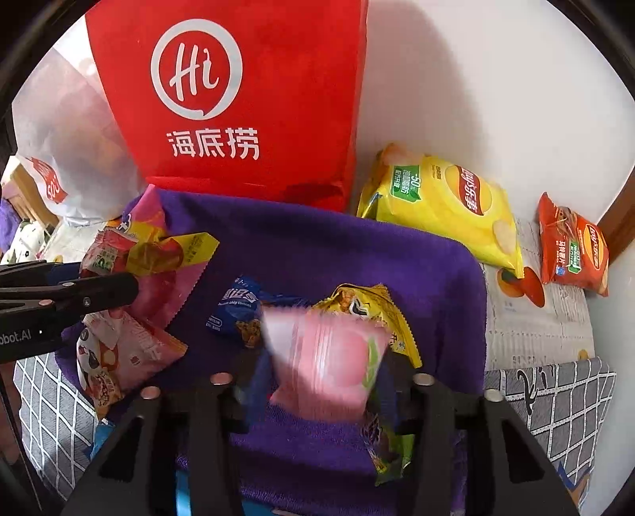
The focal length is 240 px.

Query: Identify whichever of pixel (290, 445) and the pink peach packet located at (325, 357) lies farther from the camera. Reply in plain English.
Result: Looks like pixel (290, 445).
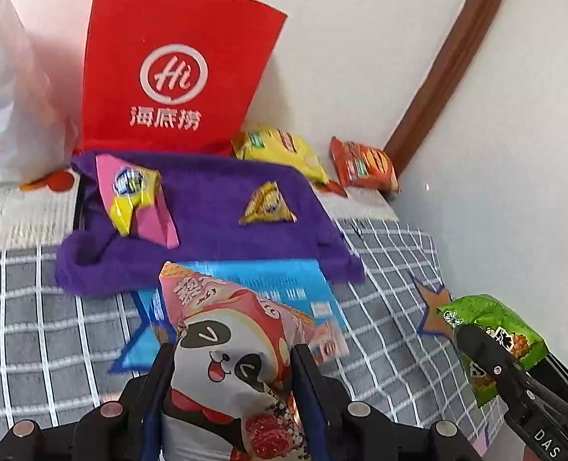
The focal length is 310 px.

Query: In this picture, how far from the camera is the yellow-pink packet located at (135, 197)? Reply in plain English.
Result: That's 28.6 centimetres.
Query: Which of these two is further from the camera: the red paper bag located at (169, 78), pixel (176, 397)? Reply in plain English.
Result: Farther: the red paper bag located at (169, 78)
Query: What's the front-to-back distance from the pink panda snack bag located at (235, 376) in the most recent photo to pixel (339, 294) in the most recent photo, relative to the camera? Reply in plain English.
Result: It's 31.7 centimetres deeper.
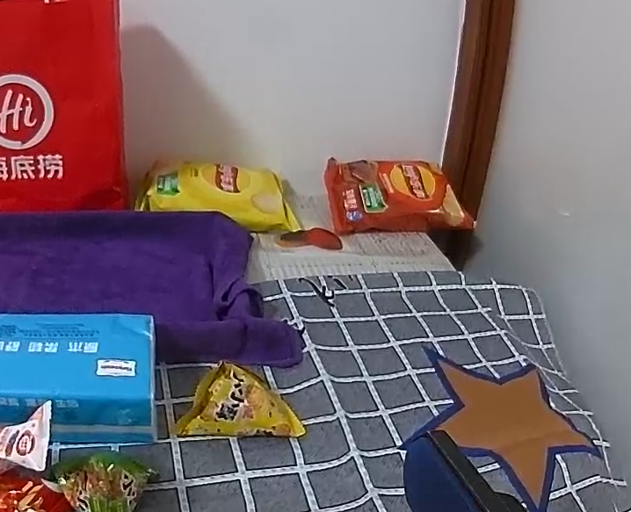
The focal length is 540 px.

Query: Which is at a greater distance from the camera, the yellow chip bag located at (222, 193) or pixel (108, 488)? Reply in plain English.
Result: The yellow chip bag located at (222, 193), I'd say.
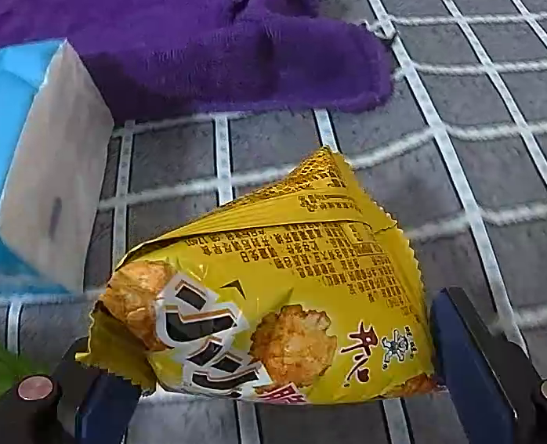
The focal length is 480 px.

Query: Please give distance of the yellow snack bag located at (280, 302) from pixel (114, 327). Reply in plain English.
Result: The distance is about 3.0 centimetres.
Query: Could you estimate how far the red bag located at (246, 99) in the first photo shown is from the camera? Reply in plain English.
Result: That's 12.5 centimetres.
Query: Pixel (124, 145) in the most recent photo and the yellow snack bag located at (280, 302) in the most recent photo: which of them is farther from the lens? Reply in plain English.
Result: That's pixel (124, 145) in the most recent photo.
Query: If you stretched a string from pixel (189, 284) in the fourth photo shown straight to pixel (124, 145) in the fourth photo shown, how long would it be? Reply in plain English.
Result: Estimated: 13.6 centimetres.
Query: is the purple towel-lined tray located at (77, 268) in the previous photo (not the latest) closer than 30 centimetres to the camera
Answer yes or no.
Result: no
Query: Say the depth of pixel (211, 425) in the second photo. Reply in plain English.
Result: Pixel (211, 425) in the second photo sits about 7.2 centimetres away.
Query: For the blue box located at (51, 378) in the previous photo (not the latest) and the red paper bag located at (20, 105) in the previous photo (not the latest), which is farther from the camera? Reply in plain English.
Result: That would be the red paper bag.
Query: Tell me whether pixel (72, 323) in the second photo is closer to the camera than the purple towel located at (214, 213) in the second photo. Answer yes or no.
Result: yes
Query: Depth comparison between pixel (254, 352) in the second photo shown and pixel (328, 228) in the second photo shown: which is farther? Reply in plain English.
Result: Looks like pixel (328, 228) in the second photo shown.
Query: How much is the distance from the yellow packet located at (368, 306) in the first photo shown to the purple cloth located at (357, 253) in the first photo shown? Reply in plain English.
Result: They're about 7.5 centimetres apart.
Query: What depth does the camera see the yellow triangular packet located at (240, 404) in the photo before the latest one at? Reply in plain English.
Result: I'd estimate 35.5 centimetres.
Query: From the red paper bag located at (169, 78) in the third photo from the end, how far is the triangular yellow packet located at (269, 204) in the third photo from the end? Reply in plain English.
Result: About 20.8 centimetres, straight-line.
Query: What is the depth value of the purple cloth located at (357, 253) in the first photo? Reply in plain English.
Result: Approximately 20.0 centimetres.
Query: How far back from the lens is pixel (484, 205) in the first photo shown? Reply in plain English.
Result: Looks like 20.0 centimetres.
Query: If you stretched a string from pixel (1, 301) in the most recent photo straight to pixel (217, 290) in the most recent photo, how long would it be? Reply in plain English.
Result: Approximately 12.7 centimetres.
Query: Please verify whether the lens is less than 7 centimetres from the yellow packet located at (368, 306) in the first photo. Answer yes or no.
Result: no
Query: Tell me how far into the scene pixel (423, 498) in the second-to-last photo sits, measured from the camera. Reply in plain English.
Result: Roughly 10.1 centimetres.
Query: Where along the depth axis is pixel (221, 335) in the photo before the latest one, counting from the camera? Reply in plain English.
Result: Somewhere near 42.2 centimetres.
